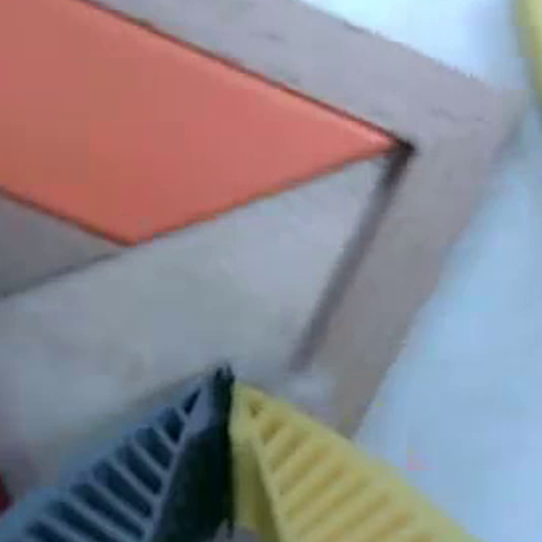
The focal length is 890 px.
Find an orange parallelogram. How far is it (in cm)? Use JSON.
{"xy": [72, 110], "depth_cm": 11.5}
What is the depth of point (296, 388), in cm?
12.9
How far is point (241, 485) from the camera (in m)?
0.115
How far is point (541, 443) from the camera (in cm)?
13.5
